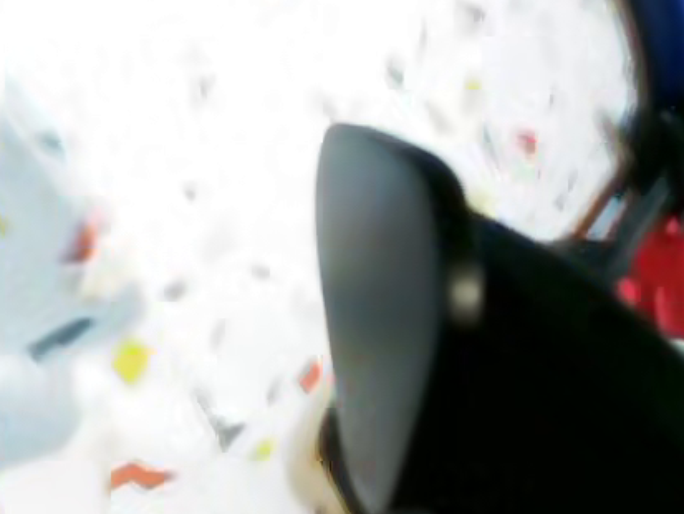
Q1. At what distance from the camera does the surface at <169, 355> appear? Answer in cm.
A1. 20.4 cm

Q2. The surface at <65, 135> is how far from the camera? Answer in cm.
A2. 16.5 cm

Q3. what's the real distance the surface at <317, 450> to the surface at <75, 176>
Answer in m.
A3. 0.123 m

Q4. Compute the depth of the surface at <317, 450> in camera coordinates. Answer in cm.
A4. 26.2 cm

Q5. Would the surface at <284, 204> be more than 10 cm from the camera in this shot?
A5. yes

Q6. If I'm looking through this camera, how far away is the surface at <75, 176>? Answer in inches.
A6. 6.7 in

